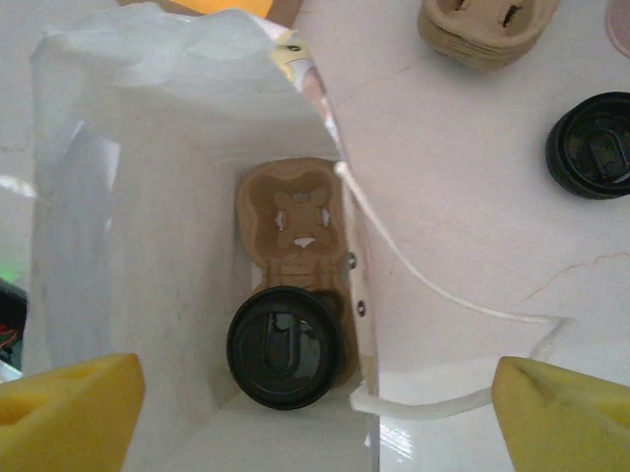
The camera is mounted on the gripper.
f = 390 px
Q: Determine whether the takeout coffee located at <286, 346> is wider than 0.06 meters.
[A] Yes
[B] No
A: A
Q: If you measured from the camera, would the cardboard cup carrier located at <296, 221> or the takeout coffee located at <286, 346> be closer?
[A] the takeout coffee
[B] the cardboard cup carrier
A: A
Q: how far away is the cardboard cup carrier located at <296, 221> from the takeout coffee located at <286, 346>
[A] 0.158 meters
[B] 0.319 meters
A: A
